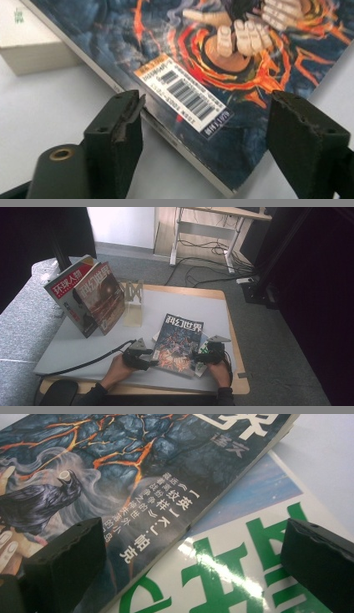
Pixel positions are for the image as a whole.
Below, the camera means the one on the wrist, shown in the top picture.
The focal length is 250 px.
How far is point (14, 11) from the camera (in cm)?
12.5
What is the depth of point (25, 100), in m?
0.12
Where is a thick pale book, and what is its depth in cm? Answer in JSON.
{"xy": [27, 44], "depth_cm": 11.5}
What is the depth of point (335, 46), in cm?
15.6
